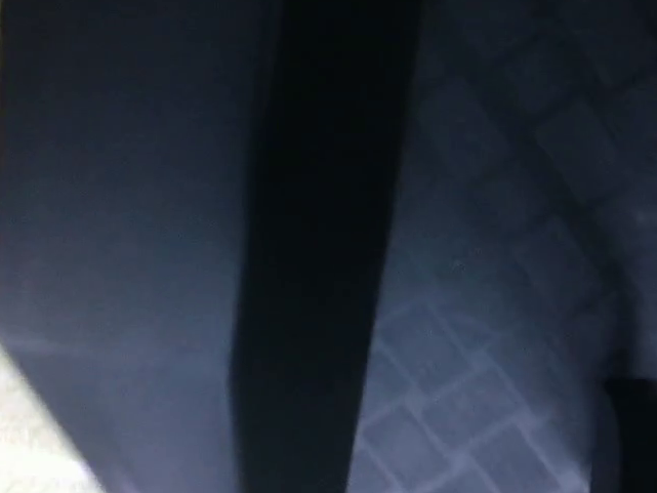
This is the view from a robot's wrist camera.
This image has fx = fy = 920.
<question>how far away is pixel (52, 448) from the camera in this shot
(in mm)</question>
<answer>140</answer>
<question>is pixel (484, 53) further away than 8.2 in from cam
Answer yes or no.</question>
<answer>no</answer>
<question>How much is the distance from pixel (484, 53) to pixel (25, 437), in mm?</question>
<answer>86</answer>
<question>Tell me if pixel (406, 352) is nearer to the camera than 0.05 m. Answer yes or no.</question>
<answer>no</answer>
